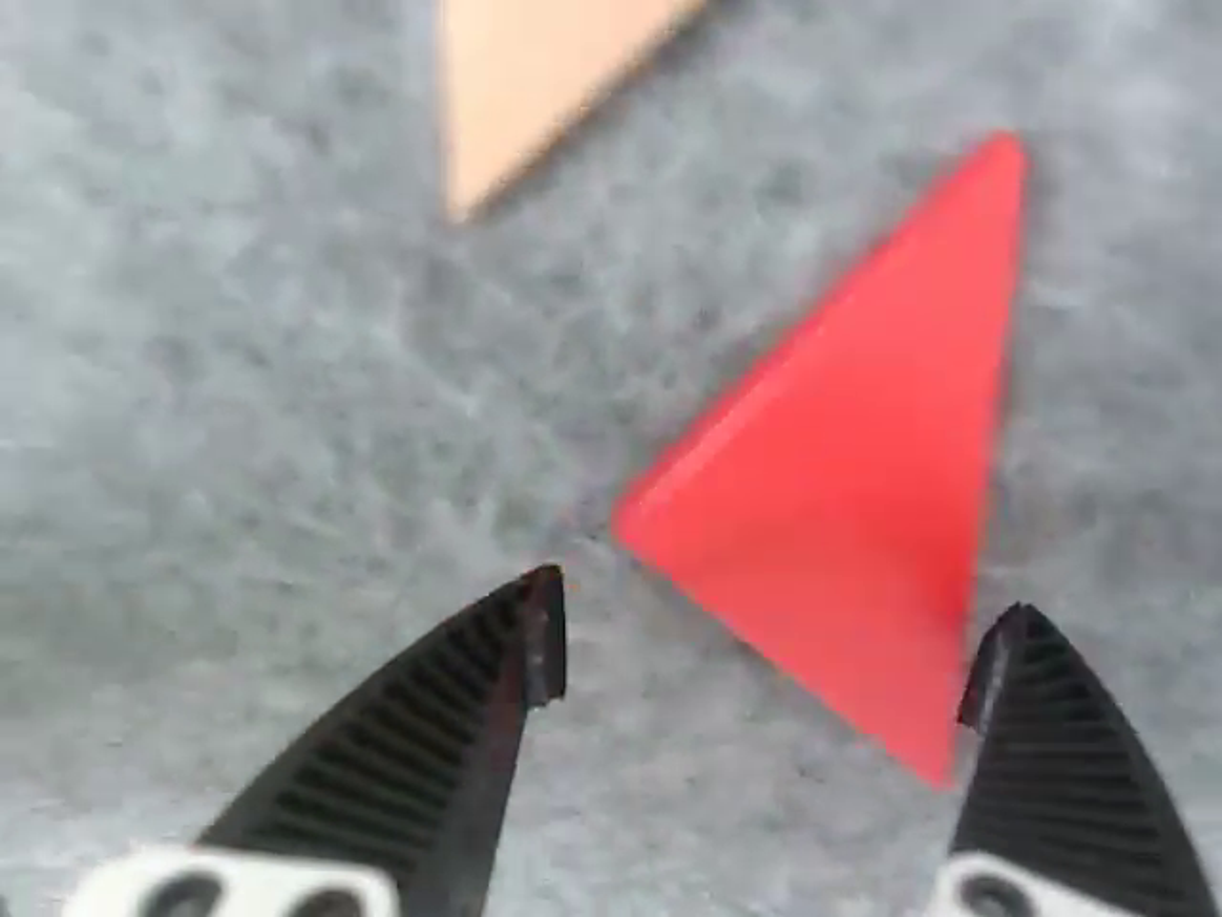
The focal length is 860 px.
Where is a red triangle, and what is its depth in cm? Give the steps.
Pixel: (816, 511)
Endpoints: (697, 422), (987, 460)
Apparent size = sqrt((987 - 697)**2 + (460 - 422)**2) = 292 px
Real size ~ 3.7 cm
Depth = focal length * real size / apparent size = 860 * 3.7 / 292 = 10.9 cm
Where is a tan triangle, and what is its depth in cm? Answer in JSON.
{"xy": [527, 65], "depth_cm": 9.4}
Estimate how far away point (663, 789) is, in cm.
15.2
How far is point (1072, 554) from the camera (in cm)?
12.4
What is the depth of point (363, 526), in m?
0.13
